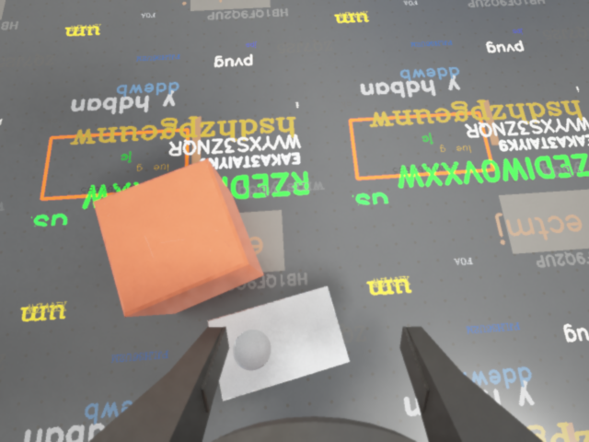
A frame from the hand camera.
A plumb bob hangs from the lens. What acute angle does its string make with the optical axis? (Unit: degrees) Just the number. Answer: 15
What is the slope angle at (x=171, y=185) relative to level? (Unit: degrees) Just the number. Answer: 0
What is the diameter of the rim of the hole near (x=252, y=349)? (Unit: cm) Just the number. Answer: 2.0
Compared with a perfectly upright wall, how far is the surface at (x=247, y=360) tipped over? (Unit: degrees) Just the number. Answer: 89
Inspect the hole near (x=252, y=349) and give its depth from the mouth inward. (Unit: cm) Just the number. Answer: 0.4
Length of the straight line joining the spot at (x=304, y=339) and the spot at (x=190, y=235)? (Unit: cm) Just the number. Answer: 8.0
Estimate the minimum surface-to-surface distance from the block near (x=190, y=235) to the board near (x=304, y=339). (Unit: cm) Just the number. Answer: 1.1
